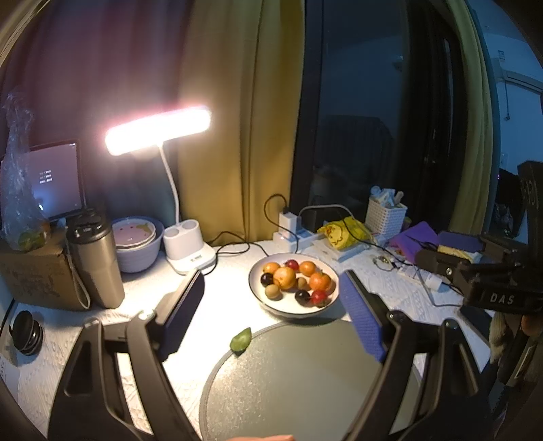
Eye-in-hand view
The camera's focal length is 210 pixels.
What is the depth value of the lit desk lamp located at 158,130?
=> Roughly 23.5 centimeters.
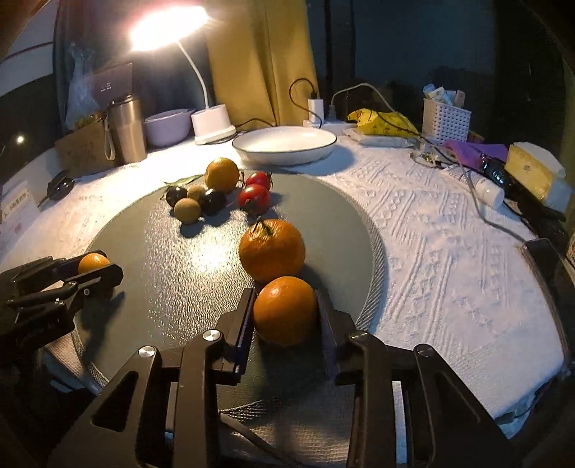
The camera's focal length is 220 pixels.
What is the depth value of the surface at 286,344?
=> Roughly 9.9 centimeters.
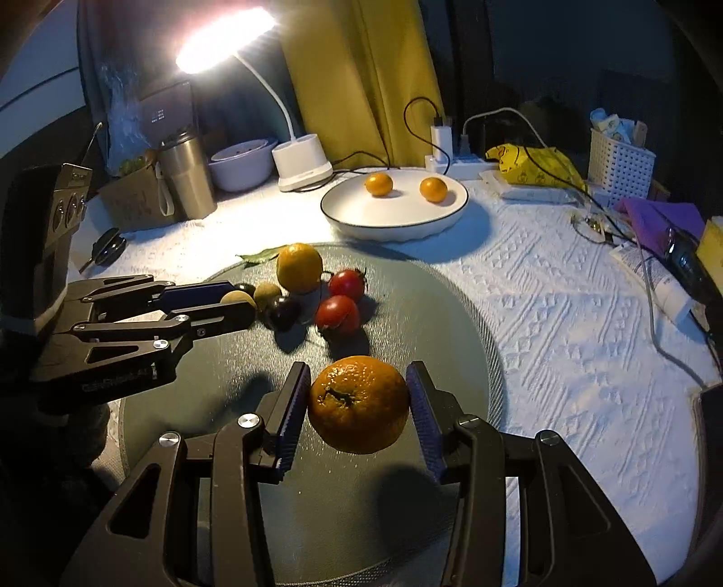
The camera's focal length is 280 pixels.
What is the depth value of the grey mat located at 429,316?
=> Roughly 20.2 centimeters.
